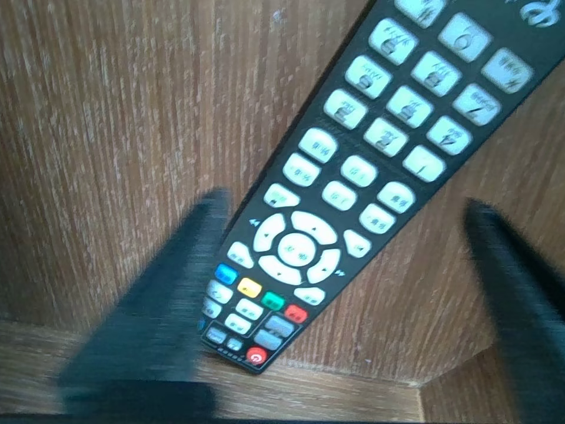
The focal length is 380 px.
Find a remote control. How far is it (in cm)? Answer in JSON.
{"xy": [442, 62], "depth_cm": 9.5}
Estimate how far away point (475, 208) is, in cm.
10.8
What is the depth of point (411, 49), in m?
0.094
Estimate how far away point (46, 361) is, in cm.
18.1
